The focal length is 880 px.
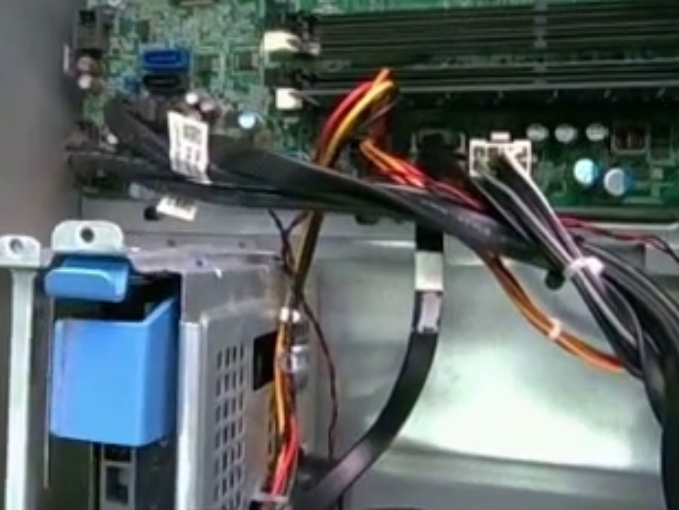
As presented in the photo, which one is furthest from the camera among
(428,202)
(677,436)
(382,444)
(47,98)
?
(47,98)

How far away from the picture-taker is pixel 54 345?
0.187 m

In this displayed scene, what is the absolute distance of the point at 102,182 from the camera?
32.5cm

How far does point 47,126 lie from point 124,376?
16.0cm

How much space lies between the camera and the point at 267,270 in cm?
26.1

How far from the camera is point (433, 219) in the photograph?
0.255m

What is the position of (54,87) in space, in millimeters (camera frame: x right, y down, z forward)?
(-107, -63, 317)

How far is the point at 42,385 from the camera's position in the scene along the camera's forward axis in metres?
0.195

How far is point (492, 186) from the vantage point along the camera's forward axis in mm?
264

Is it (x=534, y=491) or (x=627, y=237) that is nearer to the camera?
(x=627, y=237)

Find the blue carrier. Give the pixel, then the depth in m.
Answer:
[111,367], 0.185 m

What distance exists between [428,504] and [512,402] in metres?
0.048

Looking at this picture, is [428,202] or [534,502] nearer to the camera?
[428,202]

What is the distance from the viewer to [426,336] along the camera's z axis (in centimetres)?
26.6

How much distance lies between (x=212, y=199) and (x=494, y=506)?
154 millimetres

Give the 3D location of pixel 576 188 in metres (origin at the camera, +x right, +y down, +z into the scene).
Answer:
(0.076, -0.022, 0.301)

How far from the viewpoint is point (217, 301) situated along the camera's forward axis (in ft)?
0.711

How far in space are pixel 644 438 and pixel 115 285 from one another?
0.209 metres
